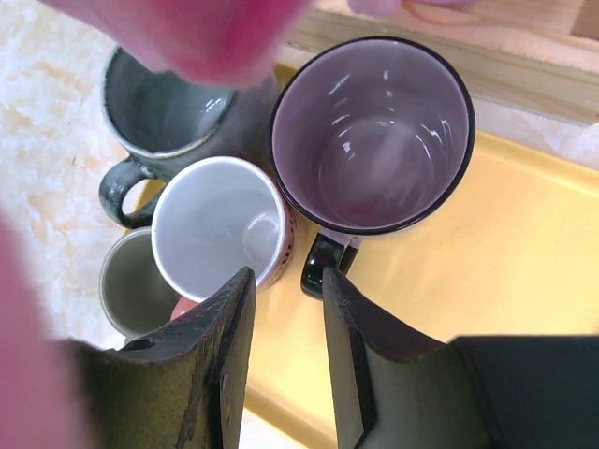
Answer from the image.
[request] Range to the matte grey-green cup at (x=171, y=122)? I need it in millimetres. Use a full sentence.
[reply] Along the camera's viewing axis, the matte grey-green cup at (x=171, y=122) is 248 millimetres out.
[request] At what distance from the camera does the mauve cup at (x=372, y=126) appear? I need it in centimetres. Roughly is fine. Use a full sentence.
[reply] The range from the camera to the mauve cup at (x=372, y=126) is 24 centimetres.
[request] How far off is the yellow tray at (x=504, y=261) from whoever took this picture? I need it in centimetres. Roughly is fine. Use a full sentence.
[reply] In camera coordinates, the yellow tray at (x=504, y=261) has a depth of 22 centimetres.
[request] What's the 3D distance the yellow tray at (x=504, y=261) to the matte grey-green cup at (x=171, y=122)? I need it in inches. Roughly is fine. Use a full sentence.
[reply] As the crow flies, the yellow tray at (x=504, y=261) to the matte grey-green cup at (x=171, y=122) is 9 inches.
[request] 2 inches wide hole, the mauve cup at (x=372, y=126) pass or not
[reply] no
